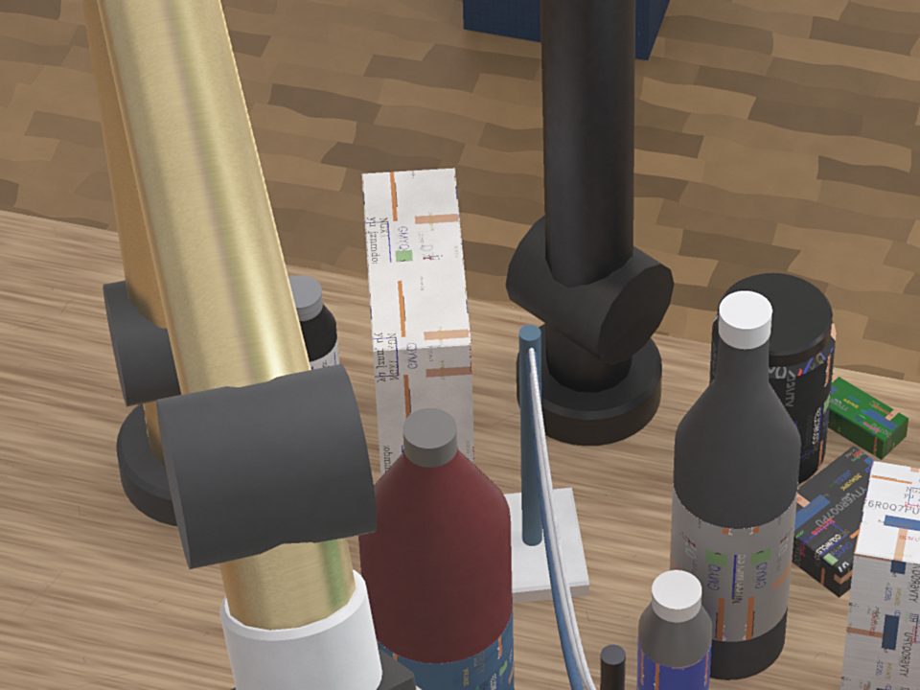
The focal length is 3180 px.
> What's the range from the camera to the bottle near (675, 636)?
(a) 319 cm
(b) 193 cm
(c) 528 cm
b
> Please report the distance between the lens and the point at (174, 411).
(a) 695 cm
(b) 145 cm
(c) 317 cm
b
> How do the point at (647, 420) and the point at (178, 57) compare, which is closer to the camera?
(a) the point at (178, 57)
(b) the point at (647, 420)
a
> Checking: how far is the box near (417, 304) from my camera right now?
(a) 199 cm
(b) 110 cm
a
